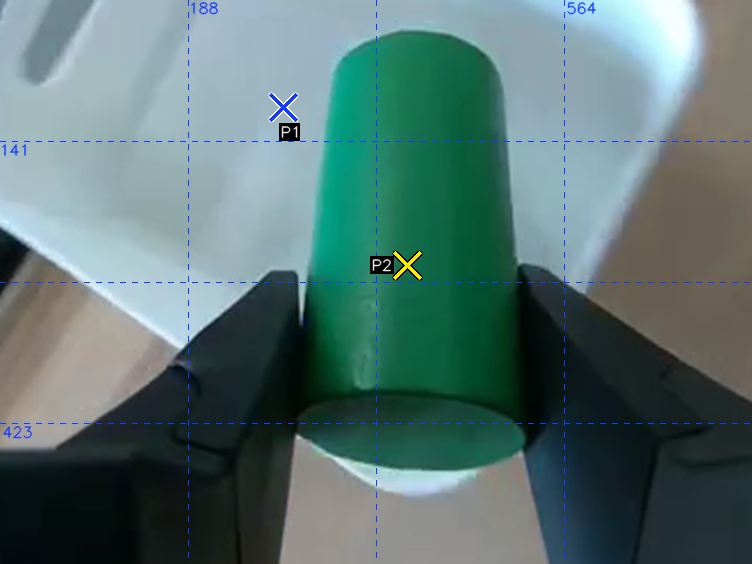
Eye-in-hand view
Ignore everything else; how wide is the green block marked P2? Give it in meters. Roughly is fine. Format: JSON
{"result_m": 0.03}
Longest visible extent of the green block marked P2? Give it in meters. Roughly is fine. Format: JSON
{"result_m": 0.06}
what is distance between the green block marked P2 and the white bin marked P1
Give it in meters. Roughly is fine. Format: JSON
{"result_m": 0.20}
